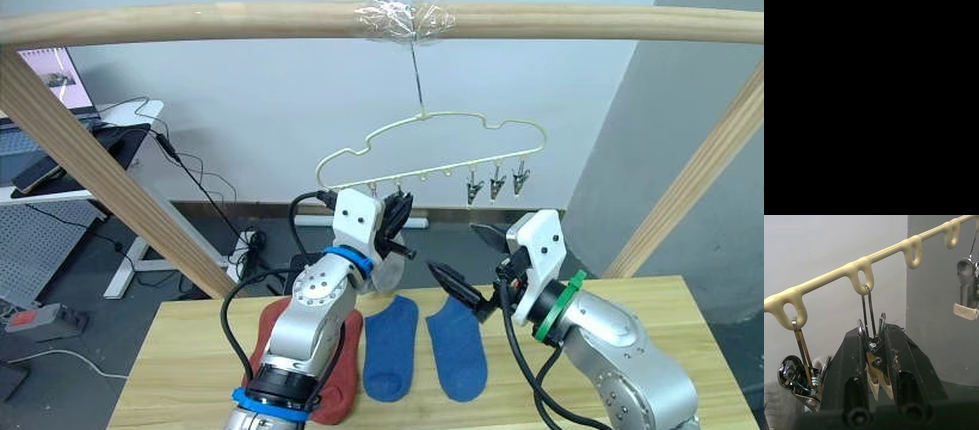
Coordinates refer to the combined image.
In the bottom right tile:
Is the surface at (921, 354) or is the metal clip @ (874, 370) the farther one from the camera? the metal clip @ (874, 370)
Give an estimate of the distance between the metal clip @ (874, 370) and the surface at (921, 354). approximately 0.034 m
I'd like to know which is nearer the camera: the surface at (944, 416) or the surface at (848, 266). the surface at (944, 416)
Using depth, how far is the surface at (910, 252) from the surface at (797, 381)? approximately 0.113 m
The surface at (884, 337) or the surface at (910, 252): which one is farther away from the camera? the surface at (910, 252)
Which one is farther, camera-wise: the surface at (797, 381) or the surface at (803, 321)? the surface at (797, 381)
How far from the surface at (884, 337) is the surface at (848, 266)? approximately 0.047 m
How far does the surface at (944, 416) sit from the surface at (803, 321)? approximately 0.075 m
